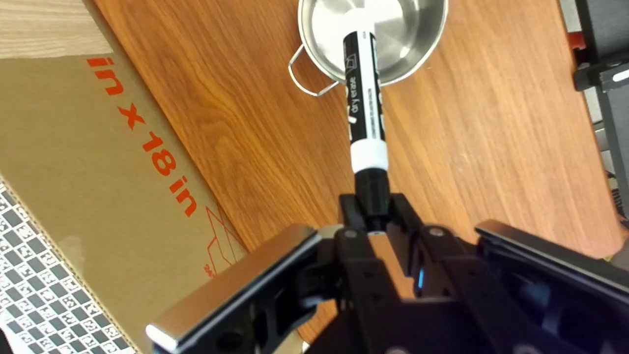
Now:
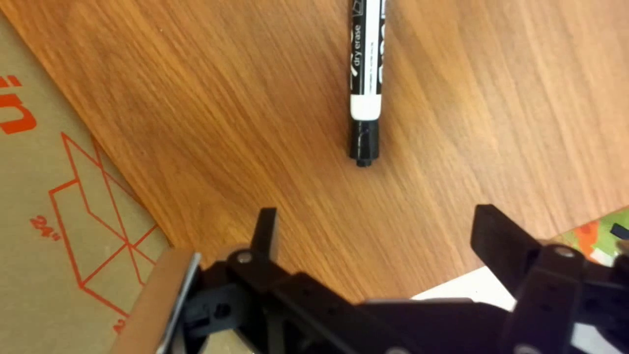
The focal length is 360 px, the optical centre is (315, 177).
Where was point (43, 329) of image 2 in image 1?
hidden
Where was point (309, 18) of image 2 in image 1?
hidden
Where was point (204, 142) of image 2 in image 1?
[288, 216]
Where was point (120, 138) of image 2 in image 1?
[237, 209]
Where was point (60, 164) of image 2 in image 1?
[209, 229]
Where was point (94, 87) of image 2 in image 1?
[226, 180]
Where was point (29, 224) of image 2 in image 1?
[203, 270]
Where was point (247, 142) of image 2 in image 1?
[315, 219]
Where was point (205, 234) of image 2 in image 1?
hidden
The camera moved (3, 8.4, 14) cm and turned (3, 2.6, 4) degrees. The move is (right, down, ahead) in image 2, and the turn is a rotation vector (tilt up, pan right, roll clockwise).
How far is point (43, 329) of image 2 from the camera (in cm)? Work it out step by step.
Match in image 1: hidden, so can't triangulate
Depth by eye ≈ 15.9 cm
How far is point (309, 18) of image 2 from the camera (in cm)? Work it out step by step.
Match in image 1: hidden, so can't triangulate
Depth by eye ≈ 20.5 cm
